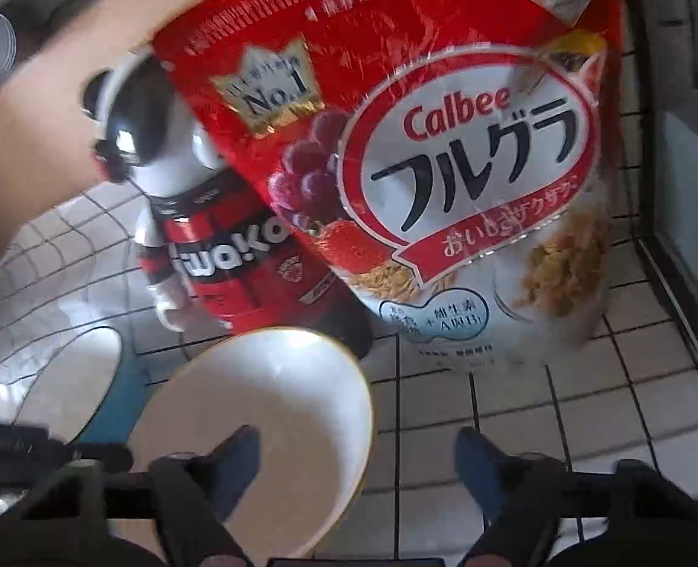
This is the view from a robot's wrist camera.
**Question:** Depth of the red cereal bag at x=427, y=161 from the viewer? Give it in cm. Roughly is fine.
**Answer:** It's 20 cm away.

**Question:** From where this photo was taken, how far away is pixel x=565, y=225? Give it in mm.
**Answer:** I'd estimate 209 mm.

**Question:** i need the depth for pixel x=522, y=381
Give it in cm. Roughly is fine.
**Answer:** The camera is 25 cm from pixel x=522, y=381.

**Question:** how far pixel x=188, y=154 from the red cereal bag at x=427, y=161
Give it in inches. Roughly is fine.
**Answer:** Just about 4 in.

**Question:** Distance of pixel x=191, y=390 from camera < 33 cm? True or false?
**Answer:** True.

